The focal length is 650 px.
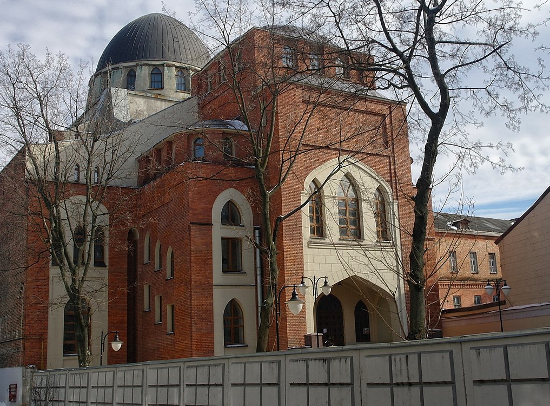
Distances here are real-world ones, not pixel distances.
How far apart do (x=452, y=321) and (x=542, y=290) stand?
470 centimetres

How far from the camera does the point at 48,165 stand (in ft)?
84.1

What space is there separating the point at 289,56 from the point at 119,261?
18.4 metres

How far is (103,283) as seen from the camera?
27325mm

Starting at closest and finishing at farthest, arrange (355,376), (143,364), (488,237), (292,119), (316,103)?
1. (355,376)
2. (316,103)
3. (143,364)
4. (292,119)
5. (488,237)

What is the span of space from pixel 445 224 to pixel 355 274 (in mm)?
17183

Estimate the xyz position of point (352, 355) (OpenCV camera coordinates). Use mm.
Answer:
(1138, 2232, 9601)

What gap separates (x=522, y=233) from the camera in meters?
29.4

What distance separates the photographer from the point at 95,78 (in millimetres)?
41257

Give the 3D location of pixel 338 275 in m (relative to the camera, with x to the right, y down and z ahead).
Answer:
(2.33, 2.66, 24.20)

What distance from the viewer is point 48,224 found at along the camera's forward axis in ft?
84.1

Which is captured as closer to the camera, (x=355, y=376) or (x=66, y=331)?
(x=355, y=376)

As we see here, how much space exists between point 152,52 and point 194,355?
81.1ft

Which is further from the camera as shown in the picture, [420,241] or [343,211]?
[343,211]

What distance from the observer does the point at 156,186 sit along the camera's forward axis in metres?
26.8

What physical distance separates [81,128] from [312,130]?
32.9 feet

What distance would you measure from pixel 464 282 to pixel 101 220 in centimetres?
2058

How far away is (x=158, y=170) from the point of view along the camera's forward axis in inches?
1103

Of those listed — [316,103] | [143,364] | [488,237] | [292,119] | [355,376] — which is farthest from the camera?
[488,237]

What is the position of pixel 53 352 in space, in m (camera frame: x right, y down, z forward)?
(-8.59, 5.79, 25.38)

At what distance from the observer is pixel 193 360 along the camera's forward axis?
13.0m

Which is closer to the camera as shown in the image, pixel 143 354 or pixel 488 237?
pixel 143 354

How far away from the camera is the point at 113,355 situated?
2666 cm
